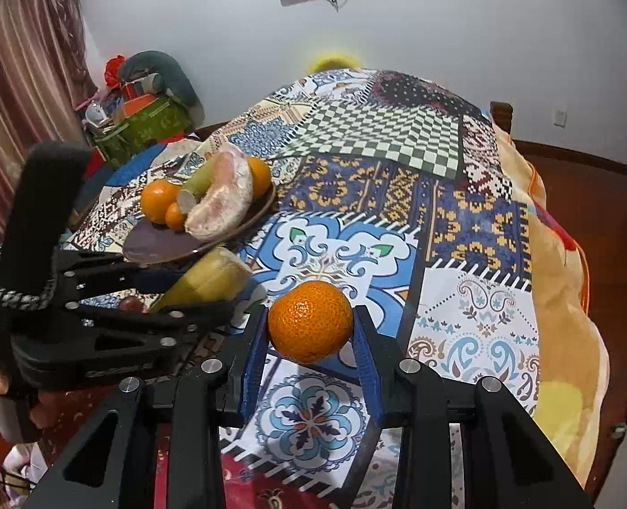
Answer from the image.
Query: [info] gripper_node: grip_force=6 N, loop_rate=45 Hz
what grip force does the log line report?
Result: 6 N
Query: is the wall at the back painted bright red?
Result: no, the wall is a pale greyish white.
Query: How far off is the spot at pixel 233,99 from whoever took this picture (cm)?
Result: 141.1 cm
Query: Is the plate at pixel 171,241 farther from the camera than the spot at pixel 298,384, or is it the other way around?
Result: the plate at pixel 171,241
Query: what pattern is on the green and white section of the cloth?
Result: it has a checkered pattern of small squares.
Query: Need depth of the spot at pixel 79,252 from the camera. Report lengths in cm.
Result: 14.9 cm
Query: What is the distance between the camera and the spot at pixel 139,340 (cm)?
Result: 10.7 cm
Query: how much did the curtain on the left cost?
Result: i can't tell the curtain's price from a photo.
